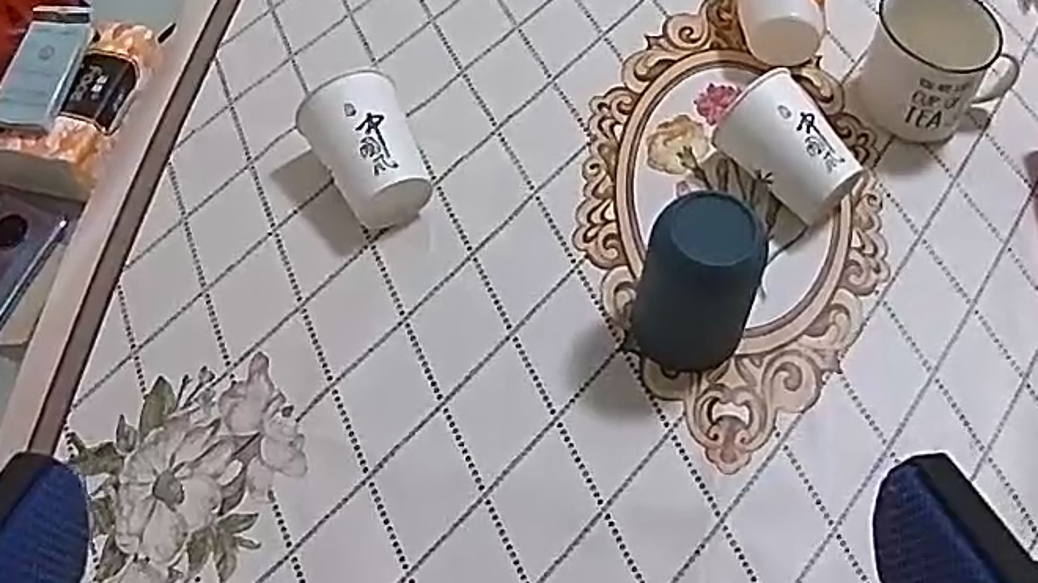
**Suppose a toy car drives from the dark blue cup straight to the photo's right side. Does it have to cross the middle of the photo?**
no

**If the two objects switched spots, which would shift left in the camera's view, the dark blue cup or the cream enamel mug?**
the cream enamel mug

**Pushed sideways the long way to the frame's border, which border does the cream enamel mug hit, left or right?**
left

